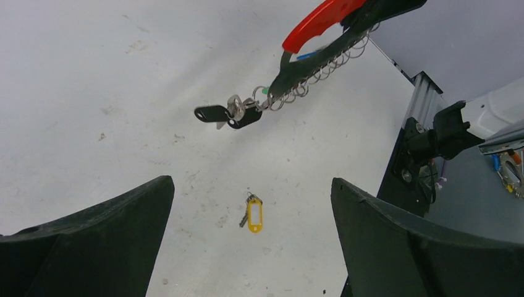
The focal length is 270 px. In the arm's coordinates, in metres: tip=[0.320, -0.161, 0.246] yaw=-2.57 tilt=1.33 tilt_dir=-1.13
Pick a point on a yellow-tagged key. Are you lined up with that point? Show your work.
Yellow-tagged key: at (255, 219)
Where the gripper would land if it went straight down: (174, 230)
Offset right in the image ≈ 0.113 m
Offset up in the image ≈ 0.021 m
Image right, in the arm's axes = (cos(yaw), sin(yaw)) = (cos(-2.57), sin(-2.57)) = (-0.841, -0.541)
Image up, in the arm's axes = (-sin(yaw), cos(yaw)) = (0.541, -0.841)
Move = offset right × image right + offset up × image up = 0.113 × (-0.841, -0.541) + 0.021 × (0.541, -0.841) = (-0.084, -0.079) m
New position = tip + move = (0.320, -0.161) + (-0.084, -0.079) = (0.236, -0.240) m
Distance to move = √((-0.084)² + (-0.079)²) = 0.115 m
Lined up (within 0.02 m)? 0.115 ≥ 0.02, so no
